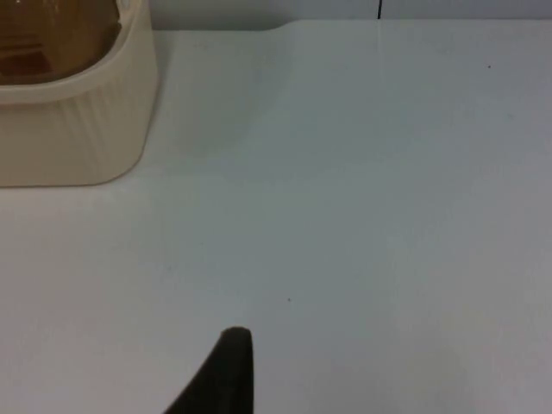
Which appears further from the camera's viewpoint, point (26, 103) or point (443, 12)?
point (443, 12)

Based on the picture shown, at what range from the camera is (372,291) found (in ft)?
1.434

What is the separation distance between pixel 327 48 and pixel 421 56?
0.389 ft

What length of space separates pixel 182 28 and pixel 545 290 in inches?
22.84

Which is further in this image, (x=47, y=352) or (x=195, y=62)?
(x=195, y=62)

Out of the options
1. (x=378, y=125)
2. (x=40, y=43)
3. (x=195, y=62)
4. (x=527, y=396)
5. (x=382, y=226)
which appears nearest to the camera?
(x=527, y=396)

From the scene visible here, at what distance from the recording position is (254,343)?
1.341 ft

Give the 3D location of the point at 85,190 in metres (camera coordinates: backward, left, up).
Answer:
(-0.527, 0.188, 0.032)

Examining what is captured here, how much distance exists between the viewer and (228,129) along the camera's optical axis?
22.92 inches

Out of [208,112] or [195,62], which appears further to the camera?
[195,62]

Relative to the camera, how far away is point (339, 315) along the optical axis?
1.389 feet

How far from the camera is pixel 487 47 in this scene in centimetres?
67.4

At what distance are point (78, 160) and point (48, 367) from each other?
0.197m

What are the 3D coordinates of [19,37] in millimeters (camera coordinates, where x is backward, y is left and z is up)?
(-411, 198, 143)

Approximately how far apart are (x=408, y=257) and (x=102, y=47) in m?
0.325

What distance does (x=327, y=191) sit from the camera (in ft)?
1.690

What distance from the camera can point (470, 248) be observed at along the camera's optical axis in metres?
0.464

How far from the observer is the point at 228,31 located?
0.722m

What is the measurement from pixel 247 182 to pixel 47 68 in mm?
203

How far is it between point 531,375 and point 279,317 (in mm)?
191

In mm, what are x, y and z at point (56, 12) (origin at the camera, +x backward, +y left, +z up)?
(-421, 173, 167)

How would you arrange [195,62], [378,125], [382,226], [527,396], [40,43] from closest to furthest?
[527,396] < [40,43] < [382,226] < [378,125] < [195,62]

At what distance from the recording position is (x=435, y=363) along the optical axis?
39.5cm
